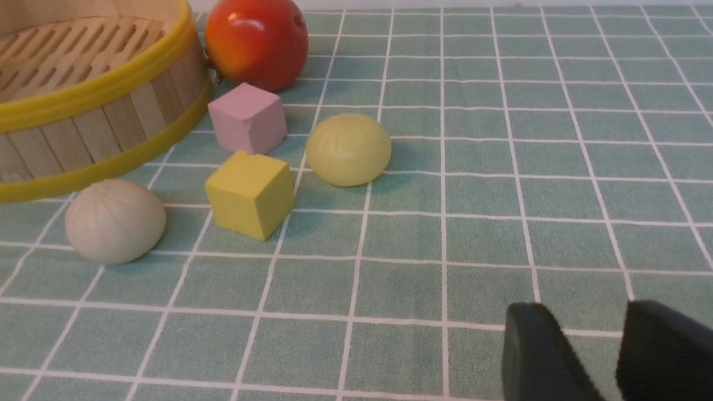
depth at the spot at pixel (597, 159) (inches): 13.9
the spot at pixel (299, 205) depth from viewpoint (inches): 13.3
direct distance the spot at pixel (328, 168)–the spot at pixel (597, 159) (inches): 7.1
